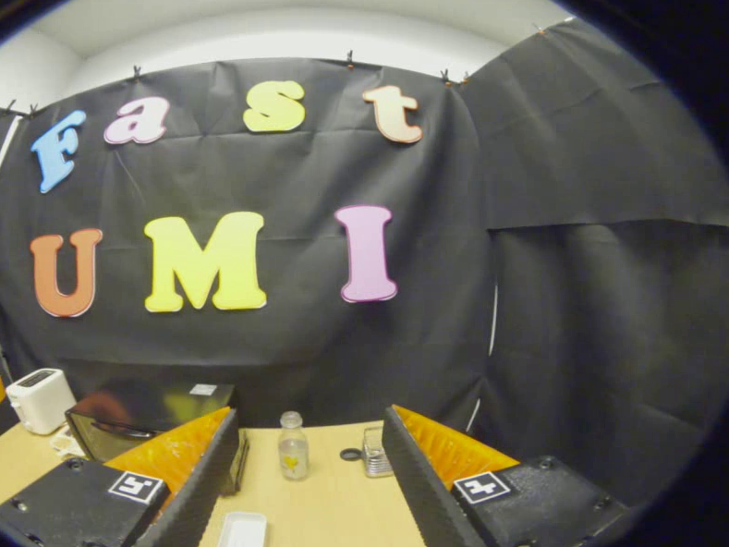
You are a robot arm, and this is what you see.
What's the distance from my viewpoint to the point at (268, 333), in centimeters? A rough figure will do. 76 centimeters
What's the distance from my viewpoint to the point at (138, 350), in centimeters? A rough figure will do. 62 centimeters
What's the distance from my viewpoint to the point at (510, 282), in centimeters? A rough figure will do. 85 centimeters
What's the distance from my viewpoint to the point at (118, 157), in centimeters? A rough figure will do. 61 centimeters
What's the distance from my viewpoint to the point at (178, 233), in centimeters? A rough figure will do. 70 centimeters
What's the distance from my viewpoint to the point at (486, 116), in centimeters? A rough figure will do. 88 centimeters
